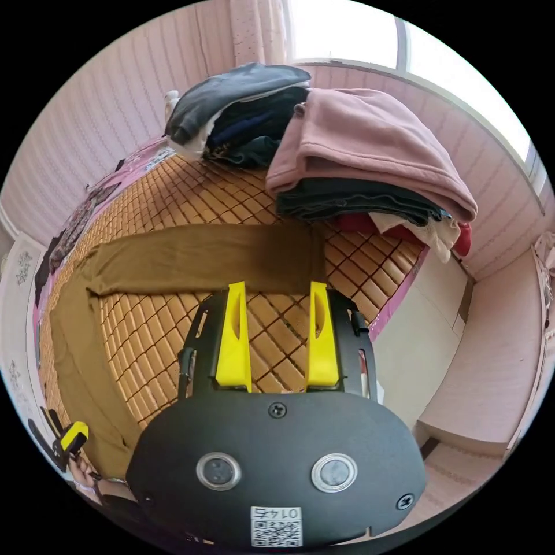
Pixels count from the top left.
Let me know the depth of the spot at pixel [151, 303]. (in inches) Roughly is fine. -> 7
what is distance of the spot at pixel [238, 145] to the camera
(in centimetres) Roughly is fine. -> 24
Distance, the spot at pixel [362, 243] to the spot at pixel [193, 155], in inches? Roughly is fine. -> 11
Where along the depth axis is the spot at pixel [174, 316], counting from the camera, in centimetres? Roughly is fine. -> 17
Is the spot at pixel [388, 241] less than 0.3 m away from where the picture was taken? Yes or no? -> Yes
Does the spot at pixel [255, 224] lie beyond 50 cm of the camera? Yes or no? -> No
